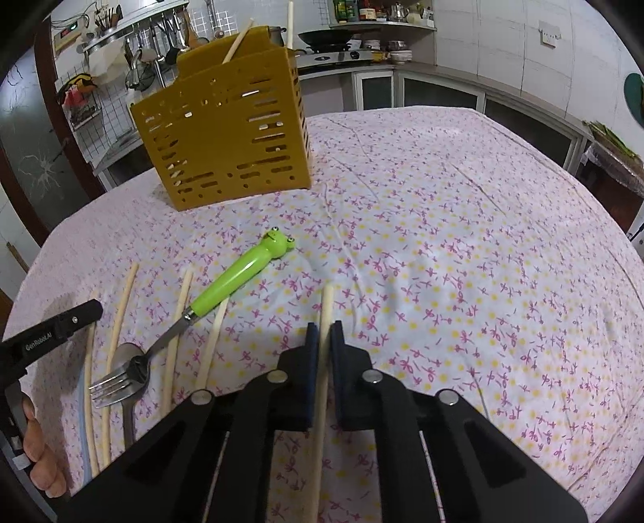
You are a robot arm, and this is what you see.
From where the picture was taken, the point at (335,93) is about 103.6 centimeters away.
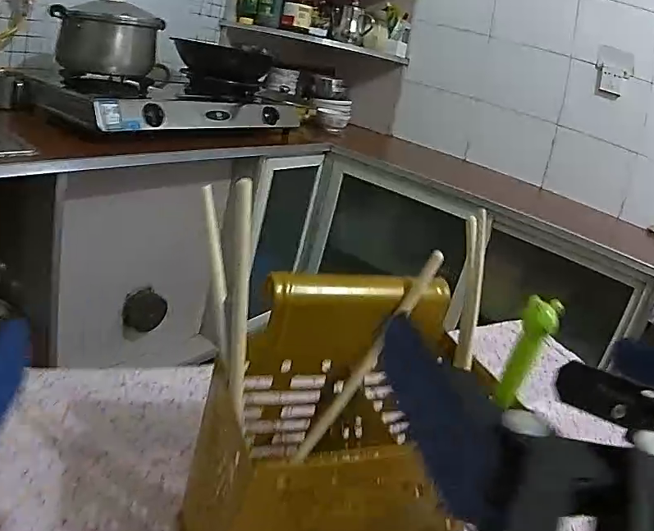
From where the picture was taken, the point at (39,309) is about 95.0 centimeters away.
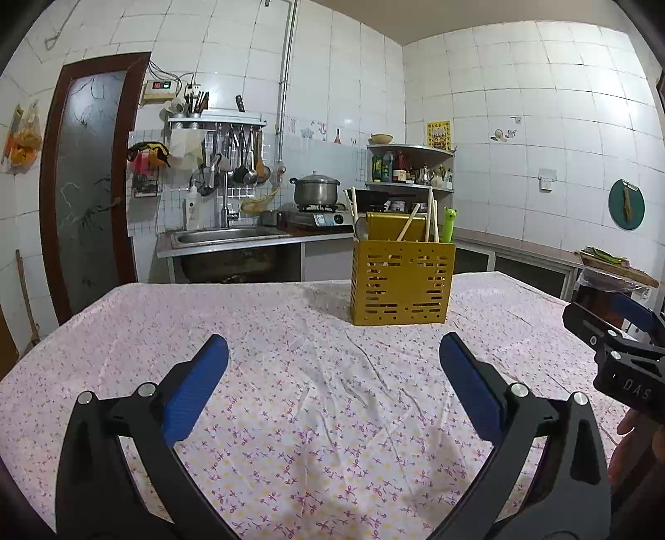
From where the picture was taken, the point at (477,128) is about 164.3 centimeters away.
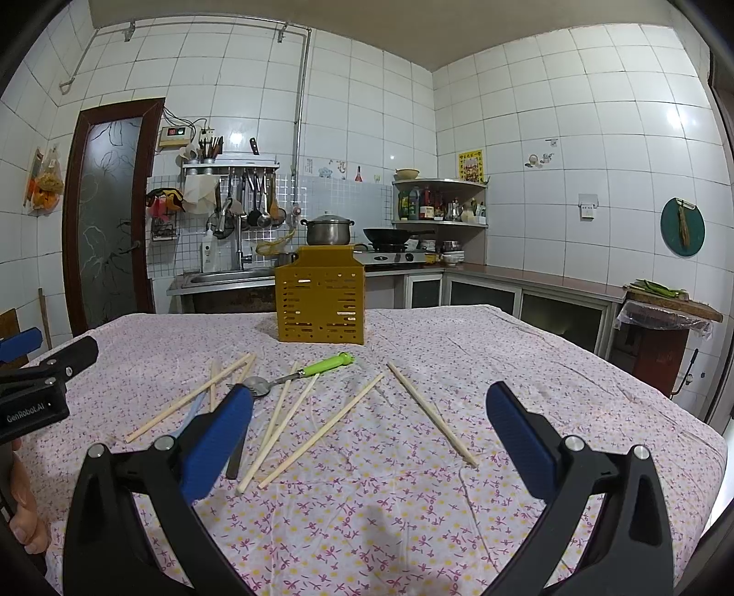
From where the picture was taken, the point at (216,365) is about 36.4 centimeters away.
